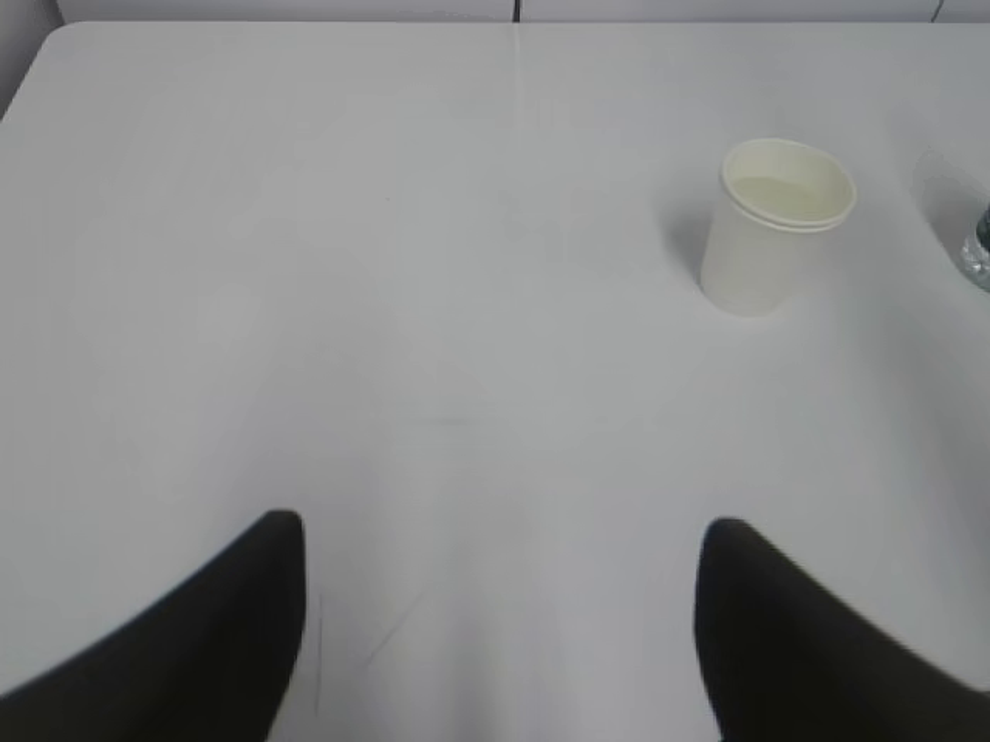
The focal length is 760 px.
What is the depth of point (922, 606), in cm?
34.6
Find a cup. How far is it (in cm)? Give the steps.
Pixel: (789, 192)
Edge pixels: (762, 314), (797, 143)
Size in the image = √((797 - 762)² + (314 - 143)²) = 175 px
True size ≈ 9.8 cm
Distance from the camera = focal length × true size / size in the image = 760 × 9.8 / 175 = 42.6 cm
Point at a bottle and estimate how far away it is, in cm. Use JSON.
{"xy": [975, 255], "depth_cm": 47.7}
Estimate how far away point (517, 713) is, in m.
0.310
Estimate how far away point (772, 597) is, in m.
0.091
